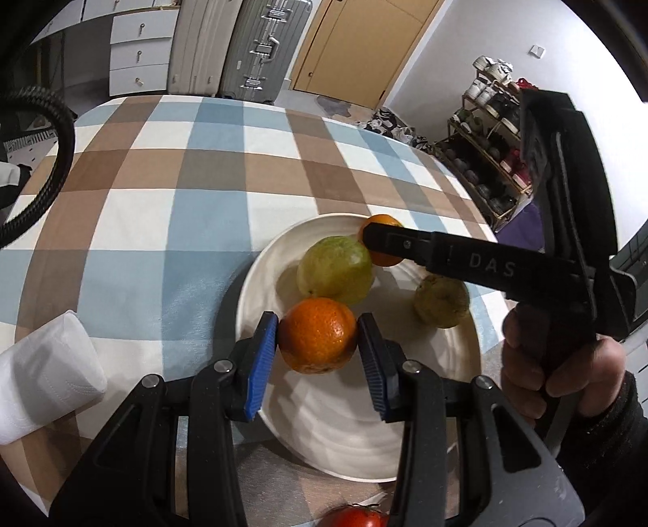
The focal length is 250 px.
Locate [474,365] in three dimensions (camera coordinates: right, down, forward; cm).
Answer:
(13.4, 9.6, 16.7)

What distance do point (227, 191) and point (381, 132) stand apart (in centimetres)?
147.4

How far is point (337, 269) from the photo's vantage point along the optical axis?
0.468 feet

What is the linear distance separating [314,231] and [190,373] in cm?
13.0

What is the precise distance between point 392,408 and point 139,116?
1.236 ft

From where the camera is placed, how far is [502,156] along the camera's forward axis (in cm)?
105.3

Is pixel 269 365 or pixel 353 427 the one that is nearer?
pixel 269 365

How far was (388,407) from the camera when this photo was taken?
6.3 cm

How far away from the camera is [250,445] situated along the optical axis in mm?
106

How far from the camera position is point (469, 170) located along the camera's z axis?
4.084 feet

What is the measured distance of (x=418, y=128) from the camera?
5.888 ft

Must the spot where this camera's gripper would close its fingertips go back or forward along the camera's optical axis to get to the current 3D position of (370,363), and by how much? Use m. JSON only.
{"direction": "back", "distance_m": 0.042}

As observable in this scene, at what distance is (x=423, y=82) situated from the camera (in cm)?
163.4

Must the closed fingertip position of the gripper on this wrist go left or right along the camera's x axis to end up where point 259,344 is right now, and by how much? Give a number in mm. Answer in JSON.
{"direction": "left", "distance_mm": 22}

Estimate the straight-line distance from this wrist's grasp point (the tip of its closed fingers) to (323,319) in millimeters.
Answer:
23

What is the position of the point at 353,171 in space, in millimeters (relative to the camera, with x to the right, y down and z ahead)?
(46, -105, 303)

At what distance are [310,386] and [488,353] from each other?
0.21m

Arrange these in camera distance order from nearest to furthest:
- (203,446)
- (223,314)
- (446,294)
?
(203,446), (223,314), (446,294)

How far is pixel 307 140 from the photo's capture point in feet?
1.01

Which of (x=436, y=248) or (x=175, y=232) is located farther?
(x=175, y=232)

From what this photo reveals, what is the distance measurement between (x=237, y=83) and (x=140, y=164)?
4.040 ft

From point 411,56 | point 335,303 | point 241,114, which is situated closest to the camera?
point 335,303

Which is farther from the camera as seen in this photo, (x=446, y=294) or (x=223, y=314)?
(x=446, y=294)

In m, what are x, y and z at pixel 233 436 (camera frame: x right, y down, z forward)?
(-0.047, 0.102, 0.106)

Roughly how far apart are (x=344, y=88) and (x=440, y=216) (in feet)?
6.58

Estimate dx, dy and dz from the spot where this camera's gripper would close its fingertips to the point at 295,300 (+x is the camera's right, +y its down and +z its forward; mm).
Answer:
(-15, -4, 35)

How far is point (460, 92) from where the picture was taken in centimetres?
135.8
